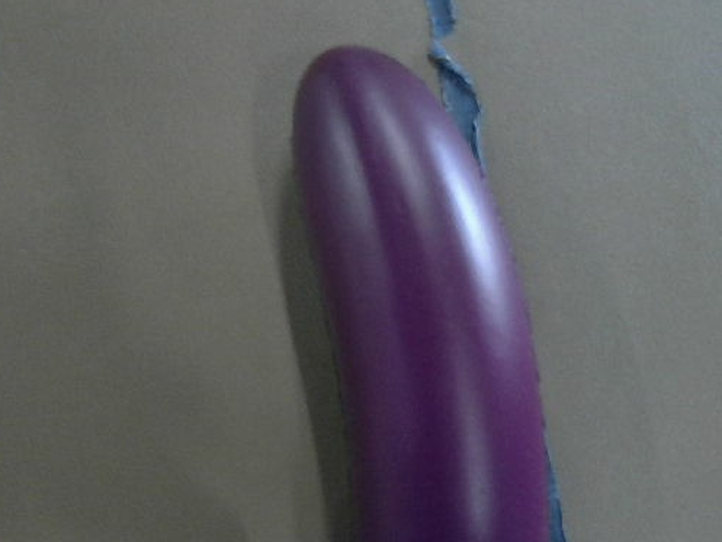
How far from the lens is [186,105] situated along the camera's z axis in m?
0.172

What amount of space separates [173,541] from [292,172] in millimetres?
95

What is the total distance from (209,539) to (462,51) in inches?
5.43

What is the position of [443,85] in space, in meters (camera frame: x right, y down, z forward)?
(0.021, -0.048, 0.174)

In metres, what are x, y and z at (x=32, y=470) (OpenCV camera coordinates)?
(-0.079, 0.048, 0.166)

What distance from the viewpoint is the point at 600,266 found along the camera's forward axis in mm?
172

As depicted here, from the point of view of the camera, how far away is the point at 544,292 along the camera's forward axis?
172 millimetres

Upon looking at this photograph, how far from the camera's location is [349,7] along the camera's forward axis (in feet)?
0.573

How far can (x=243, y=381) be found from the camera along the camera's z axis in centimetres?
16.9

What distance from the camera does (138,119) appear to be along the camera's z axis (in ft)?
0.564

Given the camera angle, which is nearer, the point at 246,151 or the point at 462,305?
the point at 462,305

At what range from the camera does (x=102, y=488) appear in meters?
0.166

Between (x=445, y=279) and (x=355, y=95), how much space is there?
44 mm

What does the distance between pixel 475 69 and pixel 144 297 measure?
102 millimetres

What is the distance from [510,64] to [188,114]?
0.274 feet

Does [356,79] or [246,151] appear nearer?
[356,79]

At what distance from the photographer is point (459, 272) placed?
136 mm

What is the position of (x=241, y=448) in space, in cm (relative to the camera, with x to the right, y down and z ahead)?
(-2.9, 4.4, 16.8)

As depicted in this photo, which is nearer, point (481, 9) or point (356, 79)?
point (356, 79)

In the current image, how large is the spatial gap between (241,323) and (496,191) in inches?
2.86

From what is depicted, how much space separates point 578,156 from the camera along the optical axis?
0.174 metres
